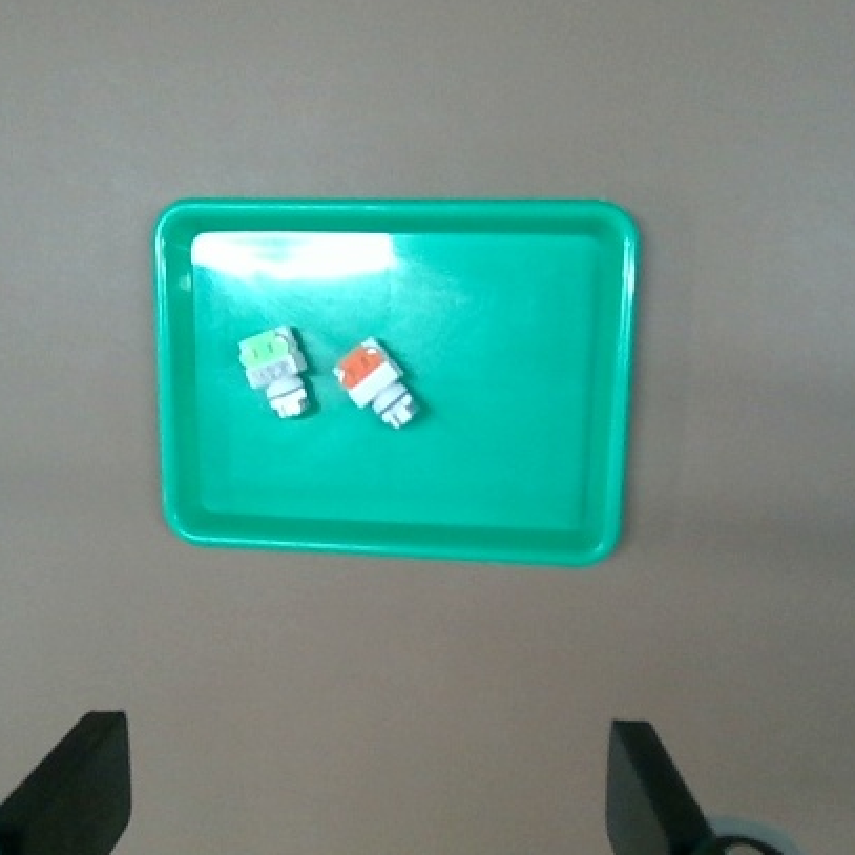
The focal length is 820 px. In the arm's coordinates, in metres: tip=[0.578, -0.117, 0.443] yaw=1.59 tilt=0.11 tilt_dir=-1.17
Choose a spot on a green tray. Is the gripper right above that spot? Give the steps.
Green tray: pixel (477, 473)
Going straight down, the gripper lands at: (471, 465)
Gap right in the picture ≈ 0.005 m
Gap up in the picture ≈ -0.006 m
Picture right, in the arm's axes = (cos(yaw), sin(yaw)) = (cos(1.59), sin(1.59)) = (-0.019, 1.000)
Picture up, in the arm's axes = (-sin(yaw), cos(yaw)) = (-1.000, -0.019)
Move = gap right × picture right + gap up × picture up = 0.005 × (-0.019, 1.000) + (-0.006) × (-1.000, -0.019) = (0.006, 0.005) m
Goal = tip + move = (0.578, -0.117) + (0.006, 0.005) = (0.584, -0.112) m
Length of the move = √(0.006² + 0.005²) = 0.008 m
Lined up (within 0.02 m)? 0.008 < 0.02, so yes
